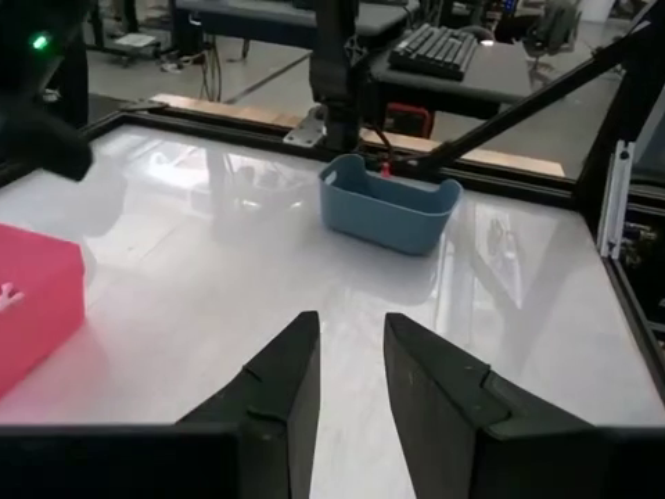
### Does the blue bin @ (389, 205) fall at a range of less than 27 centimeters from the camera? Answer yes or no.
no

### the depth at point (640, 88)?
54.1 centimeters

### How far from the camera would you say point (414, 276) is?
47.2 centimeters

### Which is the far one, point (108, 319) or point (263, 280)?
point (263, 280)

